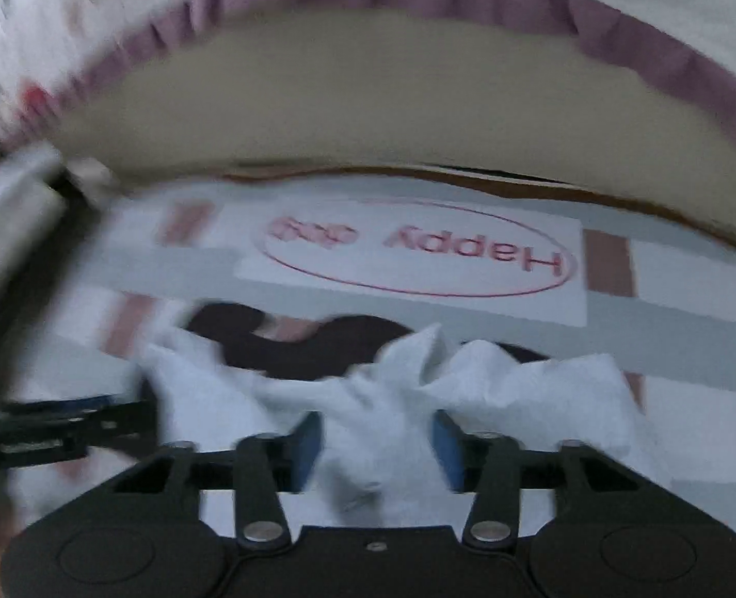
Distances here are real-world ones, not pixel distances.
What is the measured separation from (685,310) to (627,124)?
0.503 ft

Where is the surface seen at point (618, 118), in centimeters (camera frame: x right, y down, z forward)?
(19.7, -14.9, 23.4)

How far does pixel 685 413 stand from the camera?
7.05 inches

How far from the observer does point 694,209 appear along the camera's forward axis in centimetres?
25.9

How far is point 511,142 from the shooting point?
29.7 cm

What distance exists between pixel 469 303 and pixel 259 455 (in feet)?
0.668

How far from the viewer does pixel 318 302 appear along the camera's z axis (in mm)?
285

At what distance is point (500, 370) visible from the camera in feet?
0.617

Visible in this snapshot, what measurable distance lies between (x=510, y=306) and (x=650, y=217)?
176 millimetres

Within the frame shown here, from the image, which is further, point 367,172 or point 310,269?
point 367,172

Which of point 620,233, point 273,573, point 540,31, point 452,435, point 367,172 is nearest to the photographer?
point 273,573

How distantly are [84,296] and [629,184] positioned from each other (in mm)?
586

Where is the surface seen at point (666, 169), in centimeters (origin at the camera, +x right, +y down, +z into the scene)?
(25.7, -12.0, 24.6)

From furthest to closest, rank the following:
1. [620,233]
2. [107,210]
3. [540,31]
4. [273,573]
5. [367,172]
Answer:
[107,210]
[367,172]
[620,233]
[540,31]
[273,573]

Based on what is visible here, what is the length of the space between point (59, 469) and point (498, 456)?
38.6 cm

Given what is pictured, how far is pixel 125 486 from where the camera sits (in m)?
0.065

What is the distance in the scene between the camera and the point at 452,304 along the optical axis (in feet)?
0.858

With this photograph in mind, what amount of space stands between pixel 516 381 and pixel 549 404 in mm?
21

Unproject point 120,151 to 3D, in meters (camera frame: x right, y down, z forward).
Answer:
(-0.357, -0.222, 0.446)

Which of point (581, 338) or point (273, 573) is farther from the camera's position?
point (581, 338)

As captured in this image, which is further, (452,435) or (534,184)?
(534,184)

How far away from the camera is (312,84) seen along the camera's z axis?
0.308 metres

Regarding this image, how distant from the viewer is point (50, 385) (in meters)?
0.307
